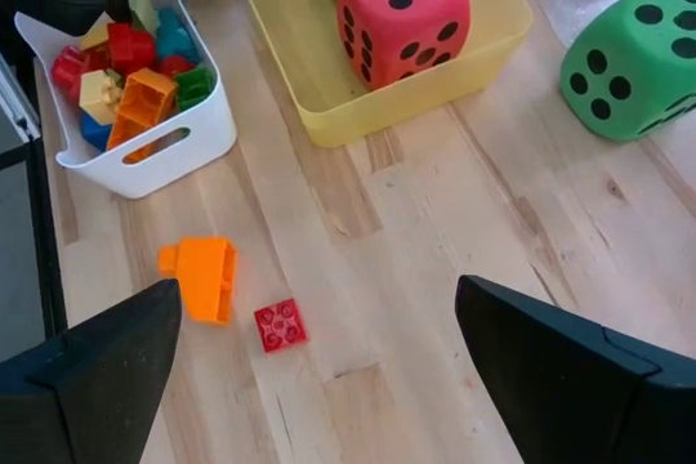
If you widened the canvas to add room next to the red die @ x=401, y=34 on the side away from the red block @ x=132, y=47, which edge would you extend, right or left?
Answer:
right
Compared with the green block @ x=633, y=59, which side edge of the frame is the red die @ x=401, y=34 closer to, right or left?
Answer:
left
With the photo rotated by two full turns, is the green block @ x=633, y=59 to the right or left of the red block @ x=132, y=47?
Answer:
right
